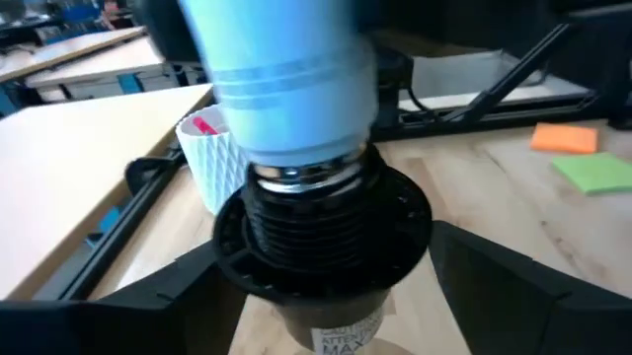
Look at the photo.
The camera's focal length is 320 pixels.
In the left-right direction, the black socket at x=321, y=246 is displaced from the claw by 0.9 cm to the left.
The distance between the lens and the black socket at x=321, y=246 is 7.0 cm.
